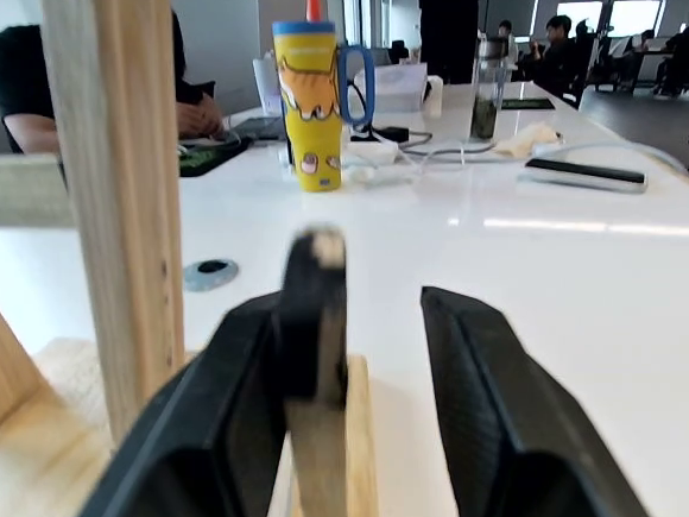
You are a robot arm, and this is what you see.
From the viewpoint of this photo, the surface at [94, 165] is 4 inches away.
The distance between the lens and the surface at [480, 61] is 29 inches.
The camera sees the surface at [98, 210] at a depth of 5 inches.
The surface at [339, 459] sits 3 inches from the camera.
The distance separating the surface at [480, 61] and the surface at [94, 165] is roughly 31 inches.
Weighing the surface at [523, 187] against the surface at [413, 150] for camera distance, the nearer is the surface at [523, 187].
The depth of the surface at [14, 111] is 34 inches.
